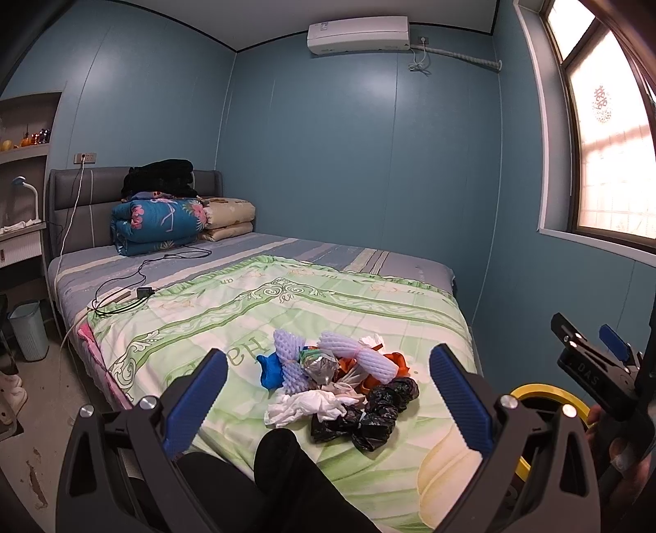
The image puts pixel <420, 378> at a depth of 44 centimeters.
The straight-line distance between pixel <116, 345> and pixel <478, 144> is 225 centimeters.
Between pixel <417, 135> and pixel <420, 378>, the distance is 182 centimeters.
